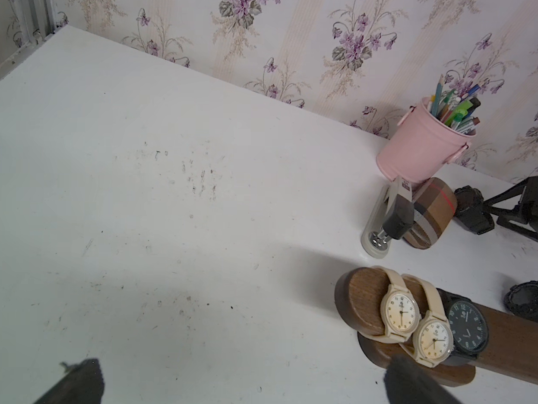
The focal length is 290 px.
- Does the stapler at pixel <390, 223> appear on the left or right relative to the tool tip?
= right
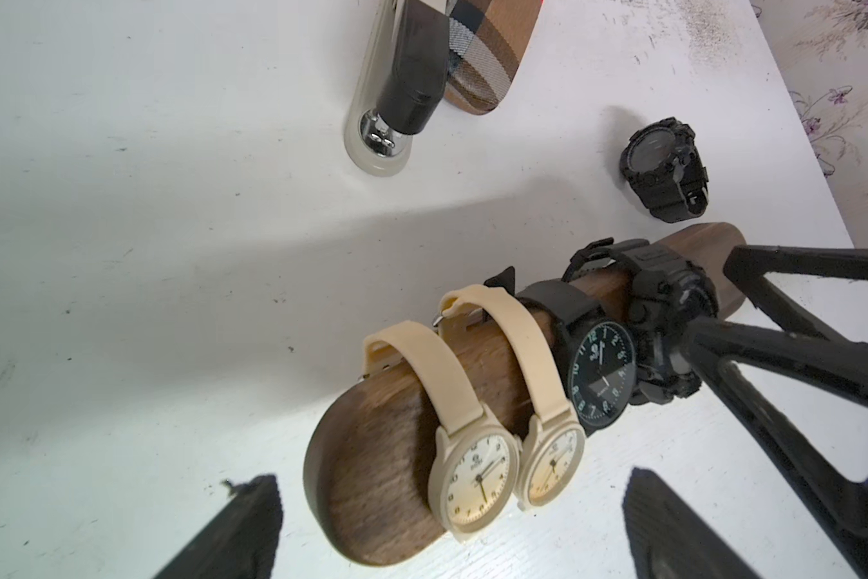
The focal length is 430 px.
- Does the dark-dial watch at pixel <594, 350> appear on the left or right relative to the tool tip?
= right
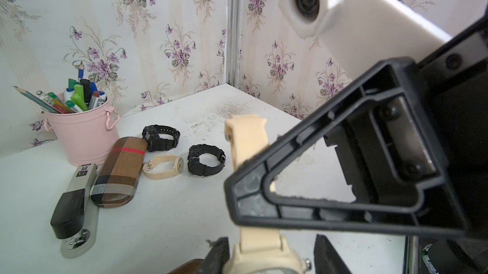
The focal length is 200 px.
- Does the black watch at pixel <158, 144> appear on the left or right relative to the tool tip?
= left
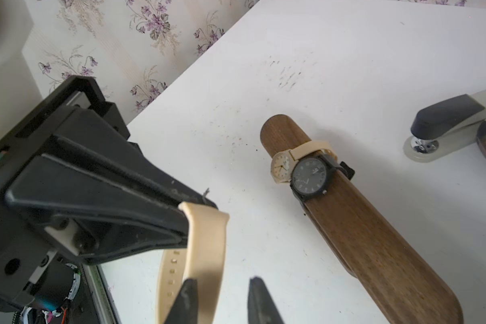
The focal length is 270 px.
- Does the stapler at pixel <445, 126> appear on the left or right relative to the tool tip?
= right
